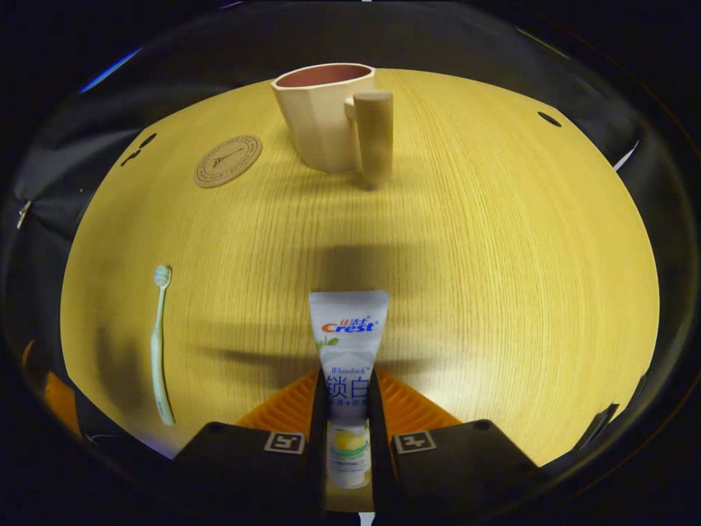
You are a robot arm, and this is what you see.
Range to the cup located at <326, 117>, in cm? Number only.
13.1

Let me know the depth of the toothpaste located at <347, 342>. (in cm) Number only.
12.8

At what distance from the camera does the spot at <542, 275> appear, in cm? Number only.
14.8

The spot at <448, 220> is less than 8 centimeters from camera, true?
no

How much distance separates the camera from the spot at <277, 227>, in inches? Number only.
7.1

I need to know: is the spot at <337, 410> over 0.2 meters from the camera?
no

